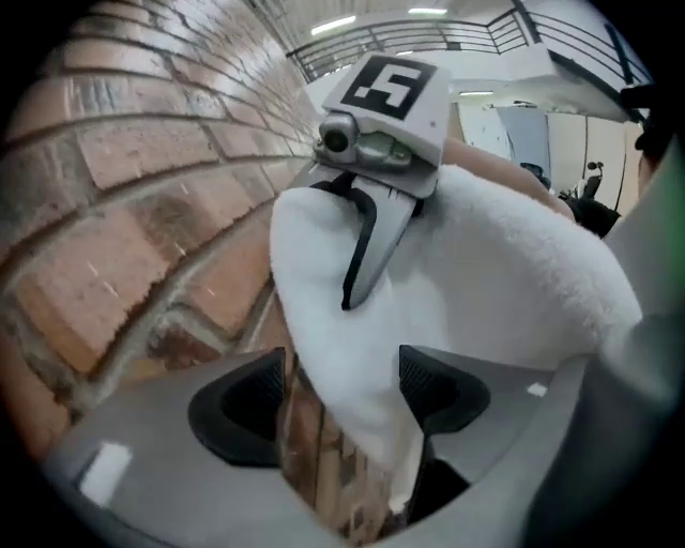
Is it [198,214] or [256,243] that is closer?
[198,214]

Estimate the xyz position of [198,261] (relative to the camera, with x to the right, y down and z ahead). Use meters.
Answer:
(-0.098, -0.008, 0.089)

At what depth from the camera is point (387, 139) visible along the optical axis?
0.104 meters

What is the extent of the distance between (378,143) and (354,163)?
24mm

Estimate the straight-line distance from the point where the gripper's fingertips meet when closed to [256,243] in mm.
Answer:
134

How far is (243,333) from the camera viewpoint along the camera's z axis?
11.2 cm

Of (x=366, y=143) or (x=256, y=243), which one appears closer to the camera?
(x=366, y=143)

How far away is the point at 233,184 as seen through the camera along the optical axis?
0.449 feet

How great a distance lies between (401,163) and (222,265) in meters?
0.159

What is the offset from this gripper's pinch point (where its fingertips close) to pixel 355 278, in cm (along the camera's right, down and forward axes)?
(0.2, -4.9, 1.0)

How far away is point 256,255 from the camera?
14.9 centimetres

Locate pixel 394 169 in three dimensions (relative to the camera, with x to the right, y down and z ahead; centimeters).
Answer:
(4.0, -8.0, 11.0)

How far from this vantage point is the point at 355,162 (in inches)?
4.64

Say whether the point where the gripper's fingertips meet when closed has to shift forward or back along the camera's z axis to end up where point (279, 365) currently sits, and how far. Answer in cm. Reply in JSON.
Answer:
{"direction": "back", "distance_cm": 5.3}

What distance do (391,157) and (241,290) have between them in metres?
0.159

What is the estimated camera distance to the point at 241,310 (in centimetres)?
11.4

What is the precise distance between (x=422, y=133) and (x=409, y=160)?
0.99 inches

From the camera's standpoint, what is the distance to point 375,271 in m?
0.118

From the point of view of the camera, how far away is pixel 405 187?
4.36 inches

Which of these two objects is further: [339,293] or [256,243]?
[256,243]

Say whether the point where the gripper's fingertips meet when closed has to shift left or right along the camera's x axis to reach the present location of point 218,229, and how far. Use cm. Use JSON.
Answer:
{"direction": "left", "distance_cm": 10.8}

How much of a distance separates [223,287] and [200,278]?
19 mm

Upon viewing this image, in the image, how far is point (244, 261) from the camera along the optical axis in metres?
0.131

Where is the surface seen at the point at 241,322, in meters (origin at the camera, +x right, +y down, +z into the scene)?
(-0.079, 0.039, 0.111)
